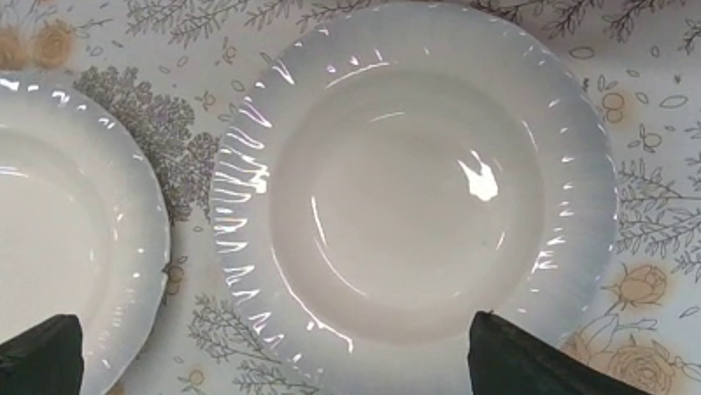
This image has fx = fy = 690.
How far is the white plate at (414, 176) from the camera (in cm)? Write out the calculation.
True size ≈ 18.0 cm
Edge pixels: (236, 309), (583, 96)
Size in the image = √((583 - 236)² + (309 - 96)²) = 407 px
Depth = focal length · true size / size in the image = 690 · 18.0 / 407 = 30.5 cm
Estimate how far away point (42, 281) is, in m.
0.409
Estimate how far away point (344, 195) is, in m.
0.343
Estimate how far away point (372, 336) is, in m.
0.320
